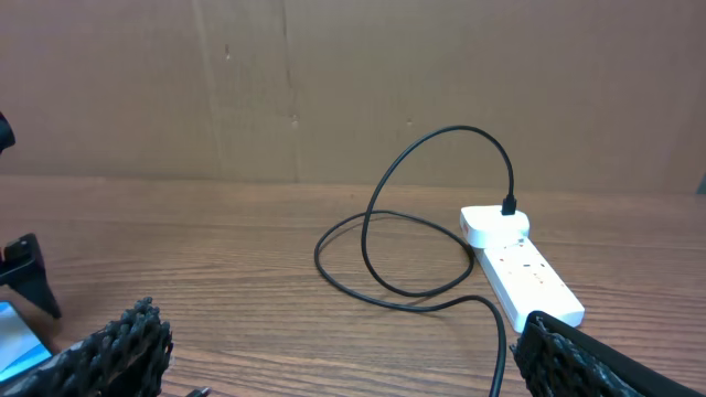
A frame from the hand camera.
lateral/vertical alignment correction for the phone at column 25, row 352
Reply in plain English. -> In the wrist camera view, aligning the jaws with the phone at column 25, row 352 takes a move of 271mm left and 170mm down.
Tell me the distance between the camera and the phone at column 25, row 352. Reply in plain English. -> From the lens, the phone at column 25, row 352 is about 296mm away.
